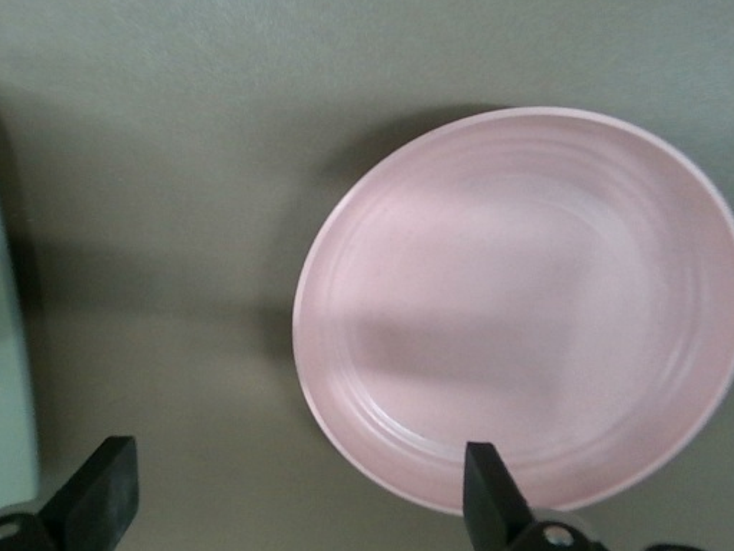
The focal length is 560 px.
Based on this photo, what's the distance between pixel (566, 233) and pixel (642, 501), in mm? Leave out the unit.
165

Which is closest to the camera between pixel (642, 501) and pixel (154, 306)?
pixel (154, 306)

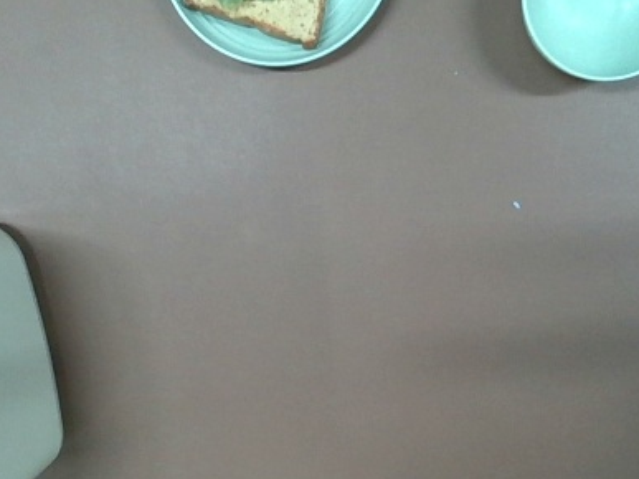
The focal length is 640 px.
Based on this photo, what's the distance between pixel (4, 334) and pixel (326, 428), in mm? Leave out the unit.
299

